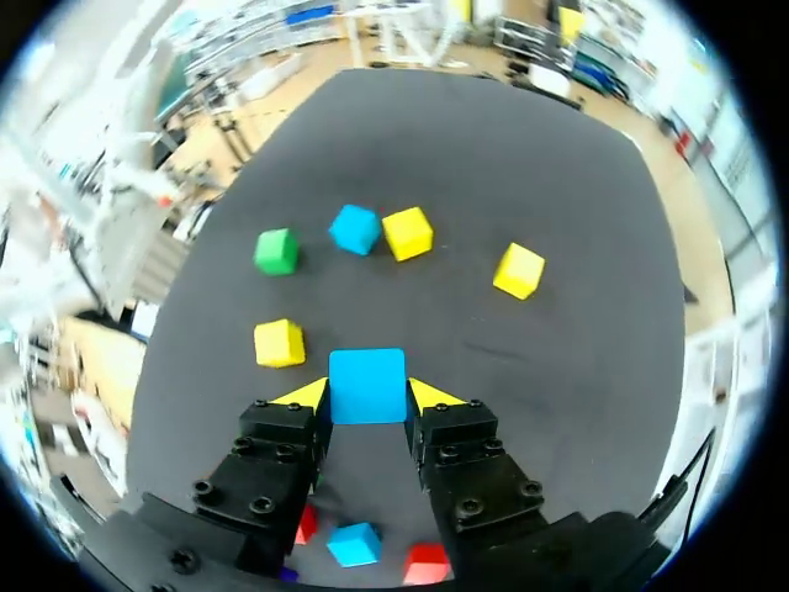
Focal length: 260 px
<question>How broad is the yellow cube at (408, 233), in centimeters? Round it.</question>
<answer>4</answer>
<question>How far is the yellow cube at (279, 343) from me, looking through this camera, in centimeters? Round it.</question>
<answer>18</answer>
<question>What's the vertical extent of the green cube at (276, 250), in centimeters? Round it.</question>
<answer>3</answer>
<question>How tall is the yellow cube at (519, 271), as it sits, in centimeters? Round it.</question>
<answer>3</answer>
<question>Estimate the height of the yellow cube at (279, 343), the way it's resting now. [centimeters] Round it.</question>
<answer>3</answer>
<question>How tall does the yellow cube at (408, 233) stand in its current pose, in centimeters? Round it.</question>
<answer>3</answer>
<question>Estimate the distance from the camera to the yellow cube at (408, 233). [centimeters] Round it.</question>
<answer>21</answer>
